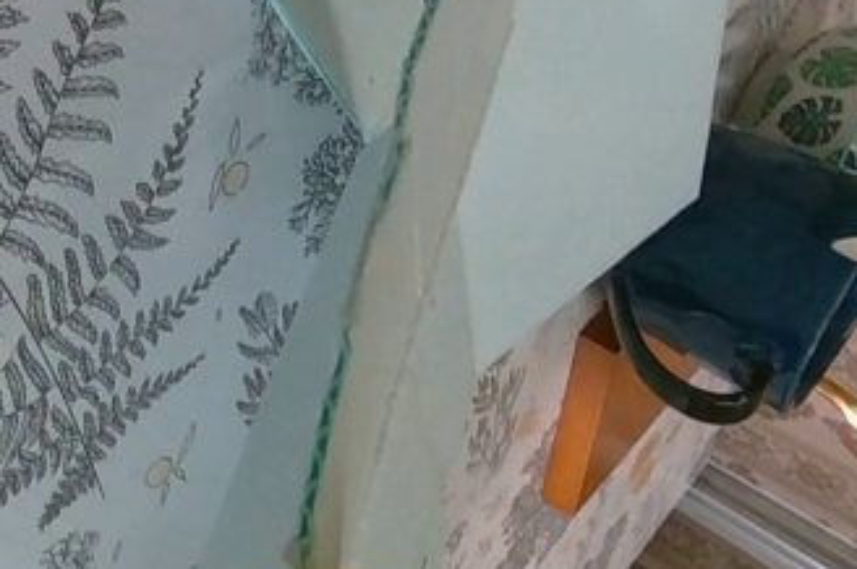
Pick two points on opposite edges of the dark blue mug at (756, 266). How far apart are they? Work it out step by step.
Real size ≈ 10.1 cm
Edges: (667, 400), (825, 164)
Size in the image = √((825 − 667)² + (400 − 164)²) = 284 px
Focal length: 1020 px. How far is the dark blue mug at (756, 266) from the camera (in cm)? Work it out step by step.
Depth = focal length × real size / size in the image = 1020 × 10.1 / 284 = 36.3 cm
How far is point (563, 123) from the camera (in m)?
0.263
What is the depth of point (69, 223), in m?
0.174
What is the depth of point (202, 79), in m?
0.183
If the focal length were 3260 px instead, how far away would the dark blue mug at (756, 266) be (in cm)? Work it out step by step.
Depth = focal length × real size / size in the image = 3260 × 10.1 / 284 = 115.9 cm
